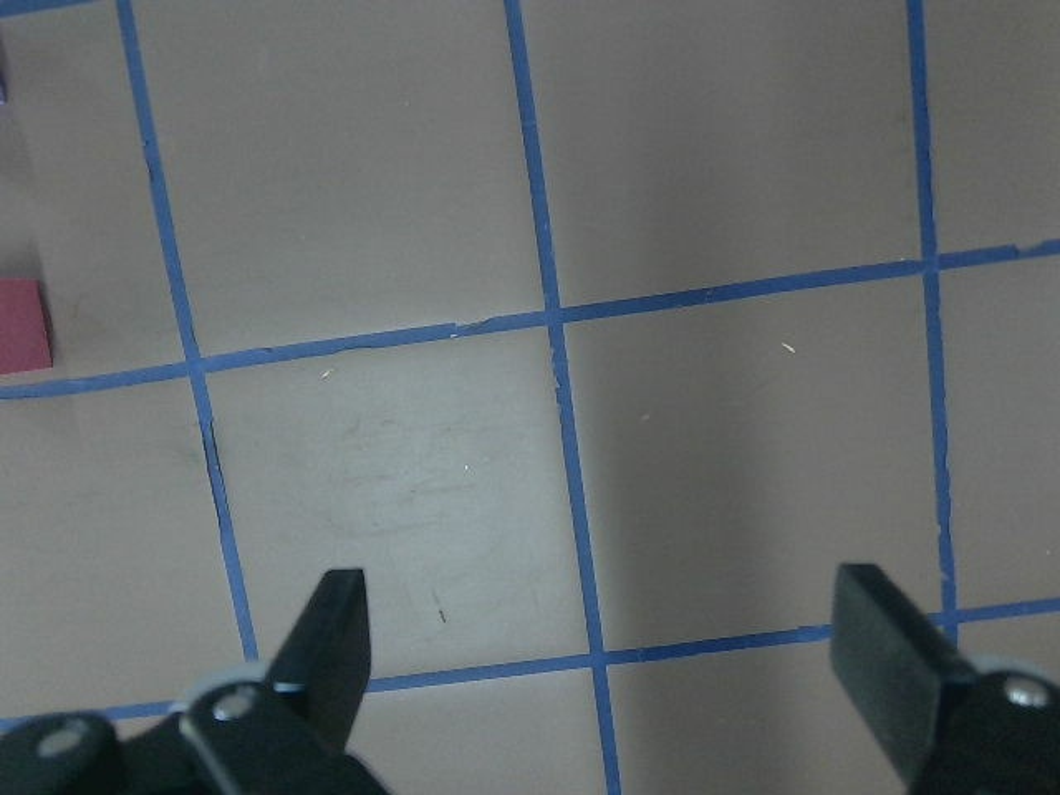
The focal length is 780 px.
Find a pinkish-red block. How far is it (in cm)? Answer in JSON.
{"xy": [24, 332], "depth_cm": 48.9}
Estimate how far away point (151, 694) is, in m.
0.546
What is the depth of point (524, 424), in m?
0.511
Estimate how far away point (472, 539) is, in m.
0.524
